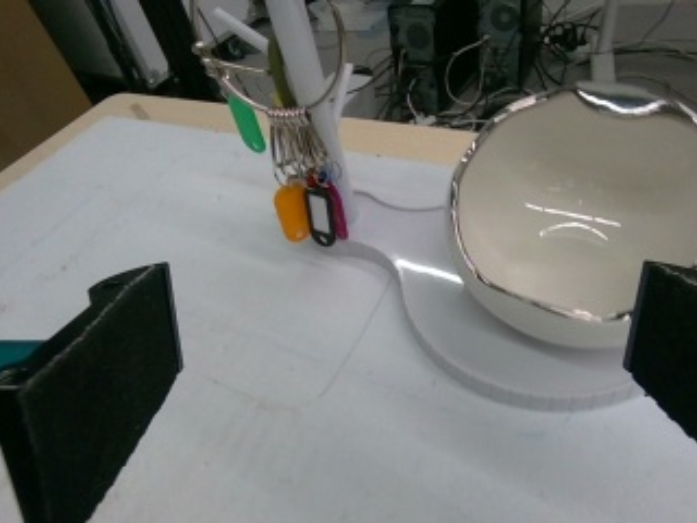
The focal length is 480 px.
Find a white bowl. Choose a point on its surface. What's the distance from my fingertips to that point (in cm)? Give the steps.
Where the fingertips would meet: at (387, 288), depth ≈ 11.2 cm
White bowl: at (600, 184), depth ≈ 26.5 cm
Ahead = object depth - fingertip depth = 26.5 - 11.2 = 15.3 cm
Right of the fingertips ≈ 13.1 cm
Down from the fingertips ≈ -5.0 cm
Straight-line distance = sqrt(ahead^2 + right^2 + down^2) = sqrt(15.3^2 + 13.1^2 + (-5.0)^2) = 20.8 cm
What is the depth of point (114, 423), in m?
0.069
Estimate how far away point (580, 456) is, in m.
0.229
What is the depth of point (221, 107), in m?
0.597
